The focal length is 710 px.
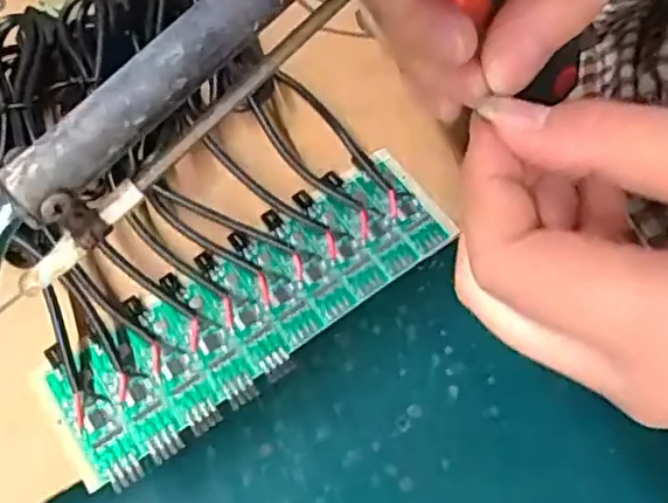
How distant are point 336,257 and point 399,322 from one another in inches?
1.81

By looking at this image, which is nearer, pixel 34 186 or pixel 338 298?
pixel 34 186

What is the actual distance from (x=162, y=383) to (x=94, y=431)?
0.024 meters

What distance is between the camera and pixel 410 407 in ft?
0.852

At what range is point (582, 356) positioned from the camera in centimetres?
16.8

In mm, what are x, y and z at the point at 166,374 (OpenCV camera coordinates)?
(-52, 37, 221)

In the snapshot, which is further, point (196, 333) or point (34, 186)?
point (196, 333)

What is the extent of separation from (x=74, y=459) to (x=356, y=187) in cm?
12.6

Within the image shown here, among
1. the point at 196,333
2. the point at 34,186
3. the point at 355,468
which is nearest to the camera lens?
the point at 34,186

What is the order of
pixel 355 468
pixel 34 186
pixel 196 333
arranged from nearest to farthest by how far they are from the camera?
pixel 34 186 → pixel 196 333 → pixel 355 468

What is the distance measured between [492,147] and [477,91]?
17mm

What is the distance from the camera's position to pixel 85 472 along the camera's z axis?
0.209 m

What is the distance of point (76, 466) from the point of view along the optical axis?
20.9cm

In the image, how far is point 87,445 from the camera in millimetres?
211

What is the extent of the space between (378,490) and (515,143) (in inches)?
5.13

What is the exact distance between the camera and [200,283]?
23.2cm

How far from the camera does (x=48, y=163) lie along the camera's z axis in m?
0.126

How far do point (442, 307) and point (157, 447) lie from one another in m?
0.118

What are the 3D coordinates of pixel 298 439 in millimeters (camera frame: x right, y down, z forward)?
(-13, 64, 252)

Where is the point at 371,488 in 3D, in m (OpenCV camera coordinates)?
(0.012, 0.078, 0.248)

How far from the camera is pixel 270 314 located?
231 mm

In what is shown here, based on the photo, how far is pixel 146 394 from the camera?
21.8 centimetres

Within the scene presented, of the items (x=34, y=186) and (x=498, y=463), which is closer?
(x=34, y=186)
